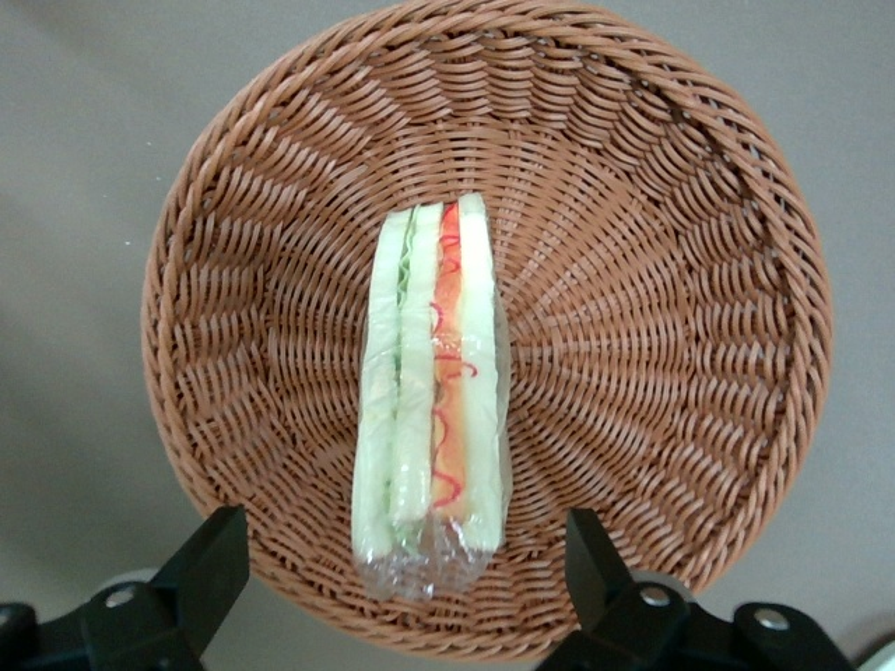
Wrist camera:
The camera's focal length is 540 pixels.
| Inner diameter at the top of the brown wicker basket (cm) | 27 centimetres |
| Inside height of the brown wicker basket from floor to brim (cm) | 4 centimetres |
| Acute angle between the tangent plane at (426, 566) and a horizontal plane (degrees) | 8° |
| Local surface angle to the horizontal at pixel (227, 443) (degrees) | 57° |
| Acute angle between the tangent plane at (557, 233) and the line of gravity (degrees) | 86° |
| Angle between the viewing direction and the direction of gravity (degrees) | 12° |
